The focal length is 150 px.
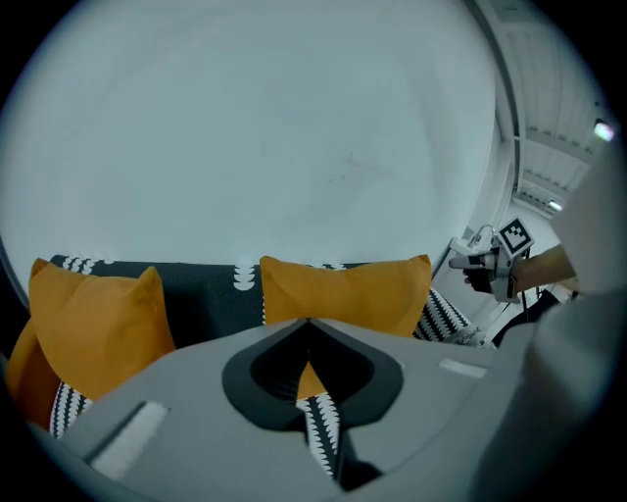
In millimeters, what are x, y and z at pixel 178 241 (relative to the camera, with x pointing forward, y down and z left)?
(271, -19, 314)

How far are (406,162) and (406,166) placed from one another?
0.043 feet

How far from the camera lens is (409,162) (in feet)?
1.314

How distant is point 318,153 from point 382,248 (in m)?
0.399

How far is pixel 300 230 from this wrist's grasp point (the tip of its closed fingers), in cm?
29.4

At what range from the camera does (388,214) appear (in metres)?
0.471

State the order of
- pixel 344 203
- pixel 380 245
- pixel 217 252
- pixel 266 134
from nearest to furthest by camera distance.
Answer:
pixel 266 134 < pixel 217 252 < pixel 344 203 < pixel 380 245

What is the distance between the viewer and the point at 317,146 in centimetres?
29.9

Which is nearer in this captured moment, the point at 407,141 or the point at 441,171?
the point at 407,141

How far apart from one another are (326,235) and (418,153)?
442 mm

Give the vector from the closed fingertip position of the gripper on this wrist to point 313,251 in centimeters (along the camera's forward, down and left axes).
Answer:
(30.7, -4.8, 1.1)

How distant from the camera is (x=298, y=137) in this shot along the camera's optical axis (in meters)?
0.275

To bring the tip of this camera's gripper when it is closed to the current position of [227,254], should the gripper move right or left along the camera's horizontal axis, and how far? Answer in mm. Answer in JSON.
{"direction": "left", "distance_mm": 219}

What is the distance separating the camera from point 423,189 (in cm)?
48.1

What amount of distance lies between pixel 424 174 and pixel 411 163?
0.096 metres

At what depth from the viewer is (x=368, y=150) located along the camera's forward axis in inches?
13.44

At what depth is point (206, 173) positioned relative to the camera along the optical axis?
0.791 feet

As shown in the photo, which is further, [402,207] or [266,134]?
[402,207]

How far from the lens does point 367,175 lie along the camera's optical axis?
1.237ft

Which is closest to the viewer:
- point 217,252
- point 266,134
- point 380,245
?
point 266,134

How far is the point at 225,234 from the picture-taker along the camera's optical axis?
1.030 feet

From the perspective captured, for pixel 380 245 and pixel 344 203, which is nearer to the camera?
pixel 344 203

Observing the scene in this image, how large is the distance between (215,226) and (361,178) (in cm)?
39.2

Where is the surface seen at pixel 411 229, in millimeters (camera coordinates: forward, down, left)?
(561, -85, -418)

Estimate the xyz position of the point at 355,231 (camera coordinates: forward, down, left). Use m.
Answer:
(0.450, -0.056, -0.128)

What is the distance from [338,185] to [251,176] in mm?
214
